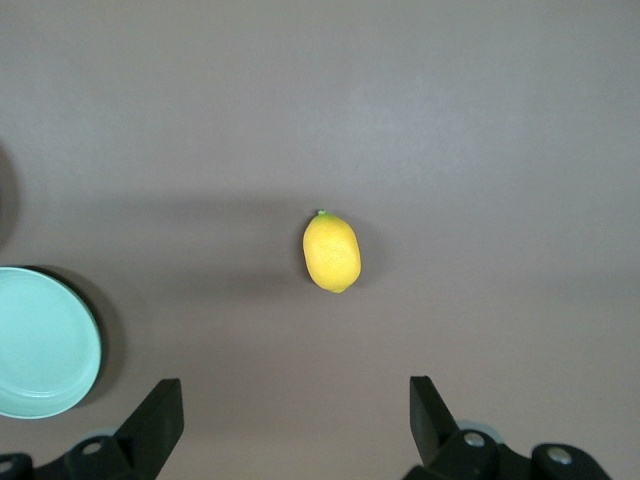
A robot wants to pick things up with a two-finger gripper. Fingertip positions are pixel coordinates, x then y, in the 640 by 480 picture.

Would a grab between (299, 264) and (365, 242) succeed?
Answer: Yes

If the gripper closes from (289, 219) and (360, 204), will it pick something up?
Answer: No

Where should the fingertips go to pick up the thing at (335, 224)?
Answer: [[297, 258], [367, 245]]

